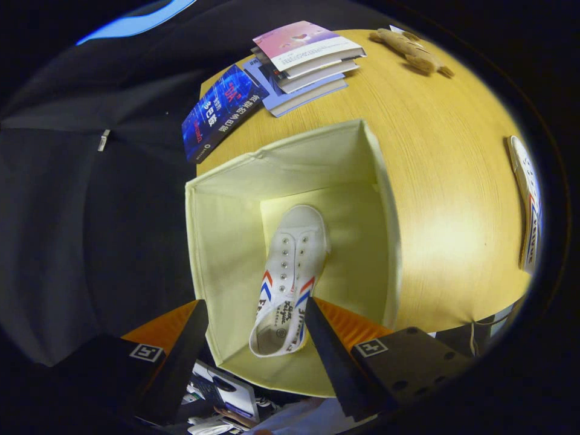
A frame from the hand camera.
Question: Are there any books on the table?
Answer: Yes, there are.

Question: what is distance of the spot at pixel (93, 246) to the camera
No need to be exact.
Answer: I'd estimate 448 mm.

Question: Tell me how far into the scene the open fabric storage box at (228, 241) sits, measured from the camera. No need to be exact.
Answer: Close to 245 mm.

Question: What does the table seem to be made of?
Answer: The table seems to be made of light-coloured wood or a wood-look material.

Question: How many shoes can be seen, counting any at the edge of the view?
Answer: There are two shoes in view.

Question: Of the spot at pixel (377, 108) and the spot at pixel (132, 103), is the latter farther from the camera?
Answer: yes

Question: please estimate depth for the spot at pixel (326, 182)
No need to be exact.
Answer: It's roughly 262 mm from the lens.

